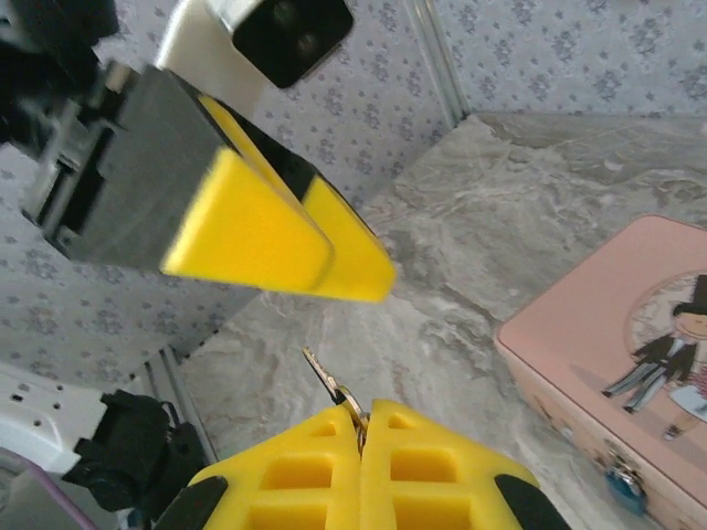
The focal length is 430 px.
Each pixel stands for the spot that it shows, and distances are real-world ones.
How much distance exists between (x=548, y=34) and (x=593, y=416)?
2.007ft

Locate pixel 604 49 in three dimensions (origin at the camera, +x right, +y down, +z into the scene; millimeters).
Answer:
(353, -306, 604)

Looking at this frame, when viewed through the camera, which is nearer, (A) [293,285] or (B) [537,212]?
(A) [293,285]

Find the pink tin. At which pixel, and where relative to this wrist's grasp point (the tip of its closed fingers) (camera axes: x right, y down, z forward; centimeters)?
(586, 331), offset (16.7, 1.3, 21.8)

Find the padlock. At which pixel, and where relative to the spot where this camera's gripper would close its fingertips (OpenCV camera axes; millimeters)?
(624,481), offset (166, 99, 171)

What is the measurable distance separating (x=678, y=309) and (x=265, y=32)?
310 millimetres

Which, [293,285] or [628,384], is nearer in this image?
[293,285]

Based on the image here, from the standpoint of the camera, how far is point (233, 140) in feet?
0.37

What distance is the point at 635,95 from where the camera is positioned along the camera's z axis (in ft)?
2.01

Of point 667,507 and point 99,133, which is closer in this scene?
point 99,133

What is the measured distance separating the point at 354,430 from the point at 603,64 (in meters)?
0.72

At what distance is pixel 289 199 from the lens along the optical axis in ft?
0.38

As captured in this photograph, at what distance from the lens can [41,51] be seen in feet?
0.54

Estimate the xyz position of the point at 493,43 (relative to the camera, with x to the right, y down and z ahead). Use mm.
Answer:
(240, -386, 744)

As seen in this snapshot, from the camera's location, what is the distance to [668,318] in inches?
11.43

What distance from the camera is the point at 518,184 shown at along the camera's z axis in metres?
0.62

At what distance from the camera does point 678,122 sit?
558 mm

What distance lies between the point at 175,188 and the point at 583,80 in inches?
28.77

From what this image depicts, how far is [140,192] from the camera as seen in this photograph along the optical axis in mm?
111

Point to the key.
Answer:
[329,383]
